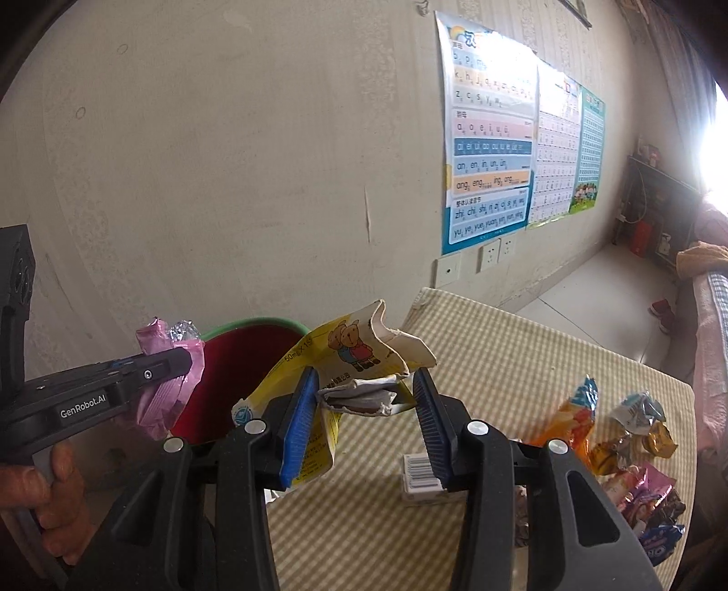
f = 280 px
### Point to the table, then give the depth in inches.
523,364, 12.8 in

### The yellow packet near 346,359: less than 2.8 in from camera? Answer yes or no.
No.

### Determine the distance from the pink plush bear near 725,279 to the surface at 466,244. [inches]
No pink plush bear in this image.

